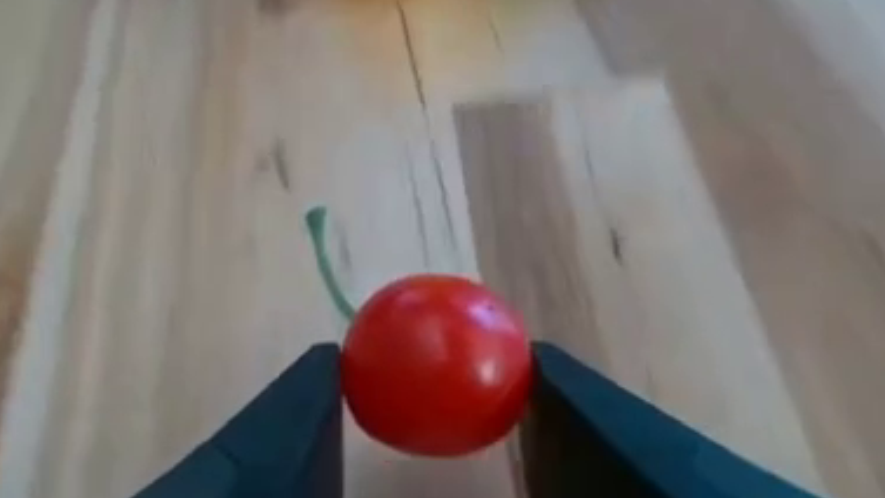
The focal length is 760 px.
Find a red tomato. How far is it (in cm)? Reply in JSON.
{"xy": [435, 360], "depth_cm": 9.1}
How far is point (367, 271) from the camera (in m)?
0.14
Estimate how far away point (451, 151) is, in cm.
15.5
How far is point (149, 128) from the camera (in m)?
0.17
